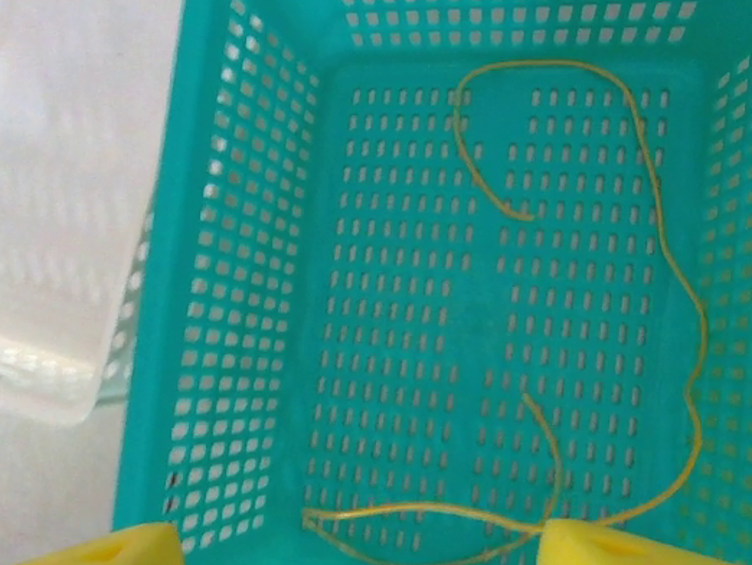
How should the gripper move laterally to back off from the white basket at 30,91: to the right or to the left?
right

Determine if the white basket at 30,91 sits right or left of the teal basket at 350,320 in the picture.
left

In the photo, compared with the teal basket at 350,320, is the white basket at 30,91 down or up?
up

